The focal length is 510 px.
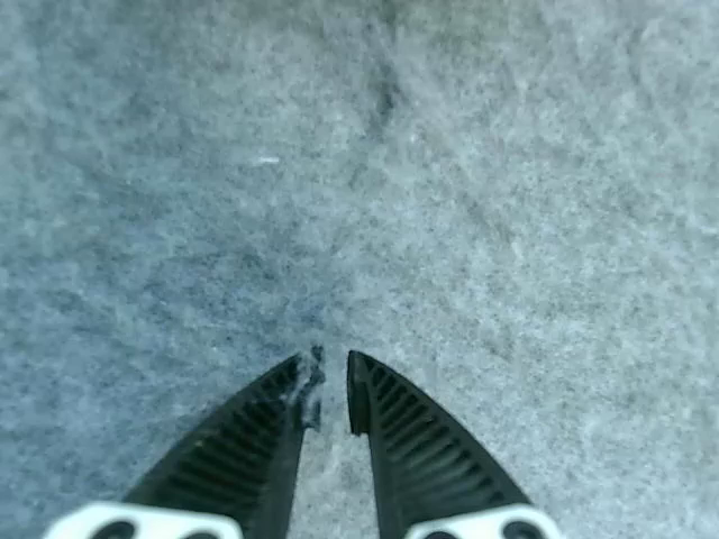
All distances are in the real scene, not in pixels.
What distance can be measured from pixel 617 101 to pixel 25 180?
0.523 feet

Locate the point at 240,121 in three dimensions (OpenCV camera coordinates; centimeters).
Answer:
(-3.4, -3.8, 13.1)

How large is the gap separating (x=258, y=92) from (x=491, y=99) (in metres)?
0.064

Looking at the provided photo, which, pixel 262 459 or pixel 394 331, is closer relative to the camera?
pixel 262 459

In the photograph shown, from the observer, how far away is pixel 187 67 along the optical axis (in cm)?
13.0

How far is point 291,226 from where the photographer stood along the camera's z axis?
0.131 metres

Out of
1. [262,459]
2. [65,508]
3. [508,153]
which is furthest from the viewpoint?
[508,153]

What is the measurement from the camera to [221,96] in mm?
131

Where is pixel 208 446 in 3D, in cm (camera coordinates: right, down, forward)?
(-2.9, 3.1, 9.0)

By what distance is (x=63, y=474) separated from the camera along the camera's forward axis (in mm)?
117

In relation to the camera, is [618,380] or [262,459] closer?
[262,459]

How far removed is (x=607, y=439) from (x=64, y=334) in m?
0.143

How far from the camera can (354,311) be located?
132 millimetres

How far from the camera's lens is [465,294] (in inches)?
5.40

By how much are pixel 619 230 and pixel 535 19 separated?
6.5 cm

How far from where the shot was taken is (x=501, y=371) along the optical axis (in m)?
0.137

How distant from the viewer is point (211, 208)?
0.128 metres

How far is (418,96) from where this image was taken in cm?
13.9

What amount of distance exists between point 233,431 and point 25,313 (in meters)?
0.064

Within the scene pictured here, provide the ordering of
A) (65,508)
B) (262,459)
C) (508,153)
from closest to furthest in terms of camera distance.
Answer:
(262,459) < (65,508) < (508,153)

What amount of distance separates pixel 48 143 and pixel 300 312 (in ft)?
0.240

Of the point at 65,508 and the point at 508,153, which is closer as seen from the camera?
the point at 65,508

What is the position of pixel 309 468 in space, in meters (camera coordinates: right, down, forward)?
(-0.016, 0.050, 0.127)
